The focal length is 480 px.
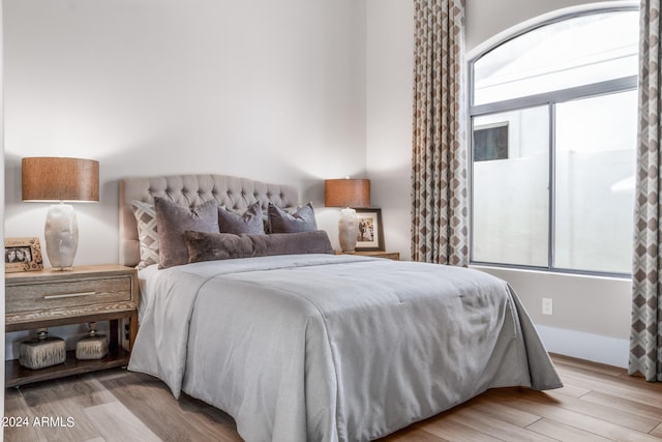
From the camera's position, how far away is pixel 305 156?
180 inches

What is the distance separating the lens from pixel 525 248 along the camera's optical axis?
386 cm

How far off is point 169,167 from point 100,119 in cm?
57

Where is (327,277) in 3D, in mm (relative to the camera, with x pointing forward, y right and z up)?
(2301, -17, -274)

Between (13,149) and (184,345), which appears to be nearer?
(184,345)

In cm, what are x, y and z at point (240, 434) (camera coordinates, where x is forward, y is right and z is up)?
(193, -37, -86)

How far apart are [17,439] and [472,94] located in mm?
3915

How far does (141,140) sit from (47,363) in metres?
1.63

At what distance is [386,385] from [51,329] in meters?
2.31

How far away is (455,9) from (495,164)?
1.34 metres

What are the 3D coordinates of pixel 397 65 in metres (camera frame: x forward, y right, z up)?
(4.66, 0.65, 1.51)

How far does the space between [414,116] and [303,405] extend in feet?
10.6

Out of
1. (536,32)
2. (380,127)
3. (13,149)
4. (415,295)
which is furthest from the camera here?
(380,127)

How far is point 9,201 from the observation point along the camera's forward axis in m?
2.97

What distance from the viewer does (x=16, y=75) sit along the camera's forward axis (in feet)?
9.85

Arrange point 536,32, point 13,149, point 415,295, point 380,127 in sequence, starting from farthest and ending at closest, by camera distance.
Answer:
point 380,127 → point 536,32 → point 13,149 → point 415,295

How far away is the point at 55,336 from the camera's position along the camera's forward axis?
3010 mm

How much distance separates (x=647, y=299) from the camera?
2918 millimetres

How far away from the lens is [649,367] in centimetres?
288

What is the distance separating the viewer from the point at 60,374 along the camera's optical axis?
8.87 ft

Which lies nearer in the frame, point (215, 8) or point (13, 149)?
point (13, 149)

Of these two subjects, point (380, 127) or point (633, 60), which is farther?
point (380, 127)

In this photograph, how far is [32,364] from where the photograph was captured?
8.95 feet
